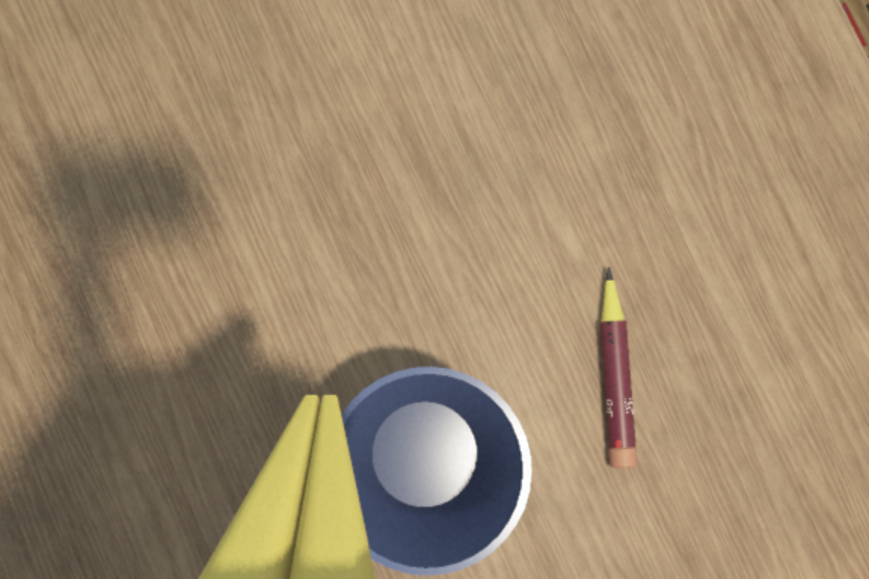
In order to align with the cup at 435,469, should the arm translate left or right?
right
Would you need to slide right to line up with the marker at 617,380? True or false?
True.
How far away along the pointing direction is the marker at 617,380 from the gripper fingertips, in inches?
It's 6.8 in.
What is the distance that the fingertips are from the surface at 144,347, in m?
It's 0.250 m.
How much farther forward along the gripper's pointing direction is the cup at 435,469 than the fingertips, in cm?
The cup at 435,469 is 15.4 cm ahead.
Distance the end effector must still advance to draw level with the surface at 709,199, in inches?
Looks like 9.4 in.
